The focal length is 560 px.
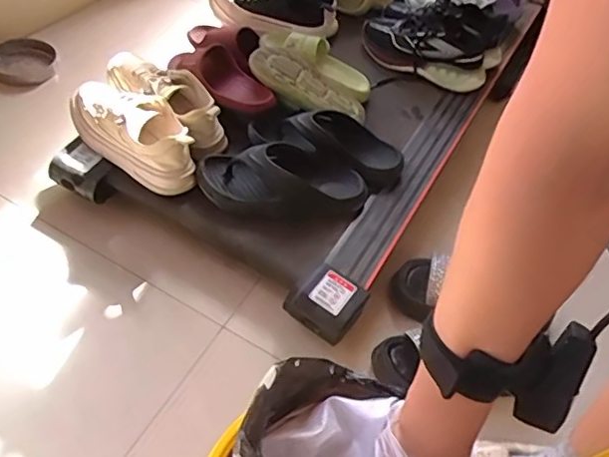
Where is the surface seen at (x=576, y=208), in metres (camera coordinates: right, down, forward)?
(0.135, -0.010, 0.284)

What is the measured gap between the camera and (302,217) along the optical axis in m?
0.911

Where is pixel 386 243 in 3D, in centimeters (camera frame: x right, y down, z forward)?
(13.3, 2.5, 91.9)

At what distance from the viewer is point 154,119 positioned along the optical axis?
2.931 feet

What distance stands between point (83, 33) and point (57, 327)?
32.47 inches

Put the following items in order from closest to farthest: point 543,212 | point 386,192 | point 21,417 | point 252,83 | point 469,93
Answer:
point 543,212
point 21,417
point 386,192
point 252,83
point 469,93

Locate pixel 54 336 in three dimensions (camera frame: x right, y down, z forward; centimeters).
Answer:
(-37.1, 16.0, 80.9)

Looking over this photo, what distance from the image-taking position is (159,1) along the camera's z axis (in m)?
1.539

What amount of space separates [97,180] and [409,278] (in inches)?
21.46

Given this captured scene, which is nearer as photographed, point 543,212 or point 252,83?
point 543,212

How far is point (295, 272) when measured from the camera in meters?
0.862

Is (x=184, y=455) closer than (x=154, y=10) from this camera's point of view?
Yes

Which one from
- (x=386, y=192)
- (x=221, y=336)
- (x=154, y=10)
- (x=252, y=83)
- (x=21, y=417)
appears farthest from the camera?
(x=154, y=10)

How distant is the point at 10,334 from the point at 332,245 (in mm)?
502

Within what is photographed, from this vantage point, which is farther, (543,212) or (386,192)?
(386,192)

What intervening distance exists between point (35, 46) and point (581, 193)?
3.967 ft

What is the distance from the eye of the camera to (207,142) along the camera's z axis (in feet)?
3.165

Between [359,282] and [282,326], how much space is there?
140 mm

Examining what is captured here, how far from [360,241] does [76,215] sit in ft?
1.594

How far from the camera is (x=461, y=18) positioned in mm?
1252

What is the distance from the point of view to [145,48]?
1513 millimetres

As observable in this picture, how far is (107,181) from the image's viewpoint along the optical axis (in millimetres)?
921

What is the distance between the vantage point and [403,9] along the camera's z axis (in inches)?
55.47
